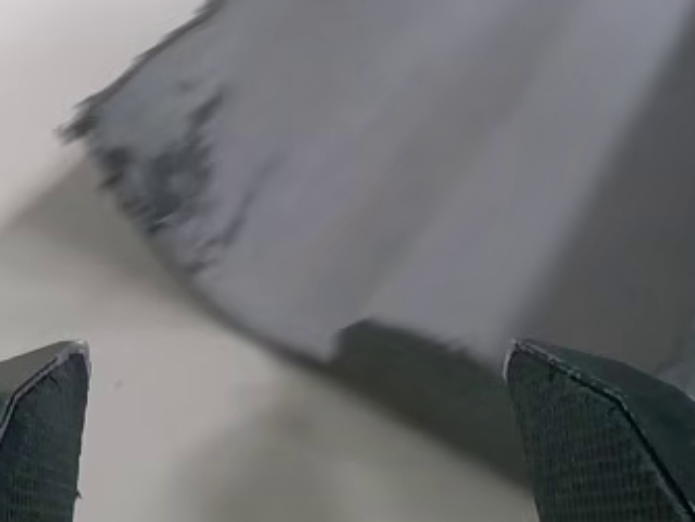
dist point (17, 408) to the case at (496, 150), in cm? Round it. about 13 cm
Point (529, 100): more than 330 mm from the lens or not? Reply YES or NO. NO
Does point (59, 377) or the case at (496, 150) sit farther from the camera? the case at (496, 150)
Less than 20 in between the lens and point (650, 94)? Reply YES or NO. YES
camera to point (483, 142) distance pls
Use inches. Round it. about 7 in
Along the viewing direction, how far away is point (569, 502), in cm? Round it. about 9 cm
